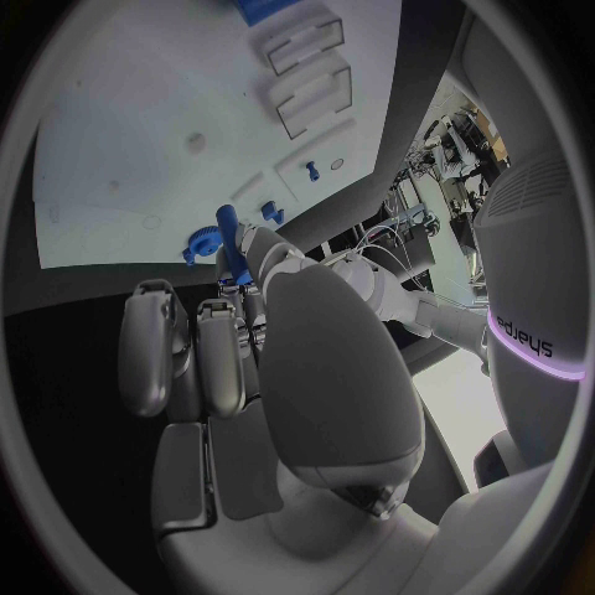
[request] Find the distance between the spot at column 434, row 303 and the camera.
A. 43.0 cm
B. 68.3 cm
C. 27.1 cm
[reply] A
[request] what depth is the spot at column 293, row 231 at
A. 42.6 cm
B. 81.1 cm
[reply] A
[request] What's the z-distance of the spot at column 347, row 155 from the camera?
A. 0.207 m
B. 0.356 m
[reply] A
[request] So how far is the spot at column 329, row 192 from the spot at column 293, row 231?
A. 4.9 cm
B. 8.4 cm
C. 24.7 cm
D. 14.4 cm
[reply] D
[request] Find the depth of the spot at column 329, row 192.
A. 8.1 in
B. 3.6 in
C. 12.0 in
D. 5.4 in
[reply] C
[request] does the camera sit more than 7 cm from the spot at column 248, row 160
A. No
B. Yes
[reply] B
